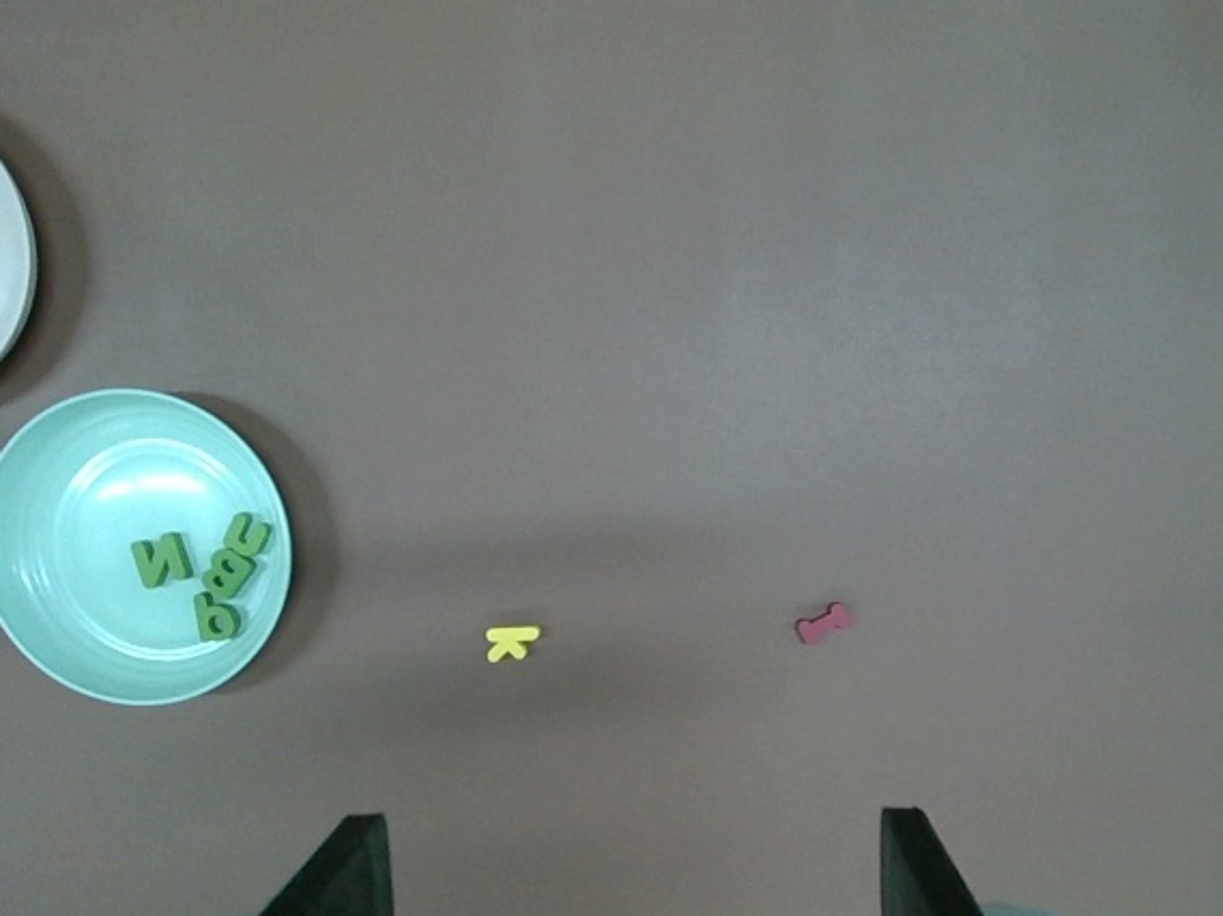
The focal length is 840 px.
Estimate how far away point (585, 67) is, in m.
0.503
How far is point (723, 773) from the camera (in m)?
0.543
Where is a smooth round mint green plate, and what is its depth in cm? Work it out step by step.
Pixel: (112, 471)
Endpoints: (146, 392), (146, 704)
Size in pixels = 704 − 392 = 312 px
Physical size ≈ 19.6 cm
Depth = focal length × physical size ÷ size in pixels = 840 × 19.6 ÷ 312 = 52.8 cm
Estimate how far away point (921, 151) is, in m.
0.504
